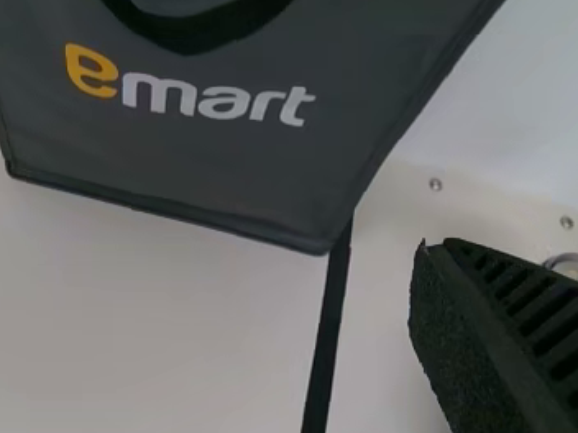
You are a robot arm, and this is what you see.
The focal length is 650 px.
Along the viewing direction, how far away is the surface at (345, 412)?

About 520 millimetres

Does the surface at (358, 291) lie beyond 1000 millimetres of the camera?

No

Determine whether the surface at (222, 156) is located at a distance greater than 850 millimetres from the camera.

No

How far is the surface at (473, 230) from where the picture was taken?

About 637 millimetres

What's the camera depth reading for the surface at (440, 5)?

About 322 millimetres

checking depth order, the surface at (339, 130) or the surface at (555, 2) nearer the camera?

The surface at (339, 130)

